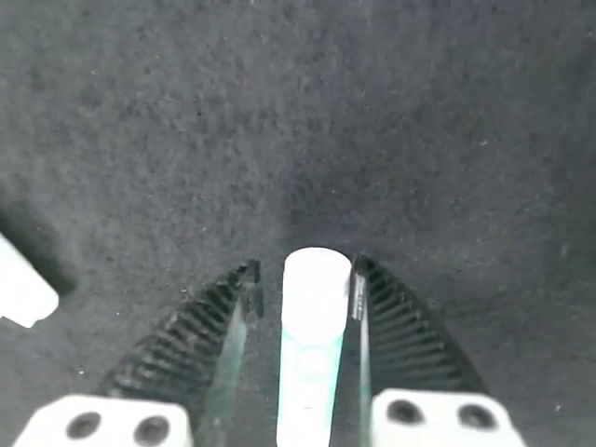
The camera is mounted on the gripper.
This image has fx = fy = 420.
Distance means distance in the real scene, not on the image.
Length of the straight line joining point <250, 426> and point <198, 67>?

~14cm

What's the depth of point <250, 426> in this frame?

I'd estimate 18cm.

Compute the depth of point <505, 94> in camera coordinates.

I'd say 11cm.

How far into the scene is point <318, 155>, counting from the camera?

Point <318, 155> sits about 12cm away.

